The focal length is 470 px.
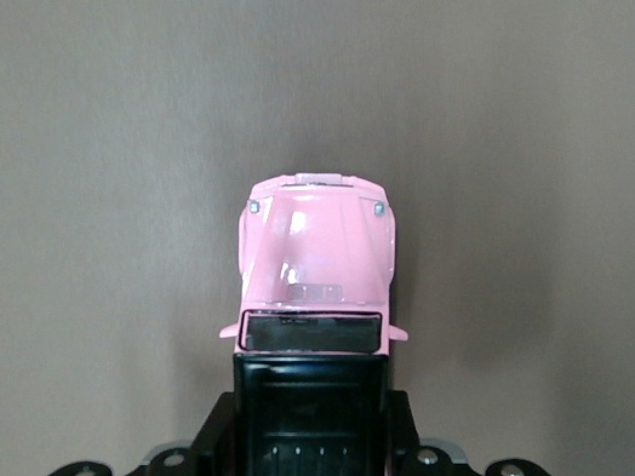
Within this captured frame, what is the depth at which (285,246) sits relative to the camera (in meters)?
0.148

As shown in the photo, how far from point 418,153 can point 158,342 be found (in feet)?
0.393

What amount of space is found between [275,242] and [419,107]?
7.6cm

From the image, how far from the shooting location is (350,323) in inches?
5.53

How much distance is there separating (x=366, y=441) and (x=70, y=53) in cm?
16.4

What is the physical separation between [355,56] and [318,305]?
0.092 m

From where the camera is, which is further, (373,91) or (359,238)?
(373,91)

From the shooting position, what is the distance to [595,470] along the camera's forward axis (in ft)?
0.605

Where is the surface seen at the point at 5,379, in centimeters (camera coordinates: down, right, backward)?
(5.2, -11.4, -17.7)

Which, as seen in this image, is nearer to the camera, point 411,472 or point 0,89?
point 411,472

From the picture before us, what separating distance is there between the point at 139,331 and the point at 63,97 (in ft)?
0.289

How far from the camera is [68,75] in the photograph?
6.69 inches

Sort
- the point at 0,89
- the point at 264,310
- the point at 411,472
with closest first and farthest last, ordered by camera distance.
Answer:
1. the point at 411,472
2. the point at 264,310
3. the point at 0,89

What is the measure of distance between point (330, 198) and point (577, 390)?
12.9 cm

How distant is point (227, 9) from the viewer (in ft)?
0.555

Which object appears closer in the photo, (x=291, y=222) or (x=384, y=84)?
(x=291, y=222)

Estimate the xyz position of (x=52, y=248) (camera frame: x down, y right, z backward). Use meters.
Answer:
(0.004, -0.096, -0.174)

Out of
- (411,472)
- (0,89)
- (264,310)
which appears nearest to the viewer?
(411,472)

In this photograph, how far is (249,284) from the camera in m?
0.148

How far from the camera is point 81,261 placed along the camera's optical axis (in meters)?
0.174

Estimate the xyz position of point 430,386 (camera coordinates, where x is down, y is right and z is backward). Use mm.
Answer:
(58, 44, -181)

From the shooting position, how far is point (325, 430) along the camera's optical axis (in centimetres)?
13.4

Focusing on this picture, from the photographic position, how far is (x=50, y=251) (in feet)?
0.571
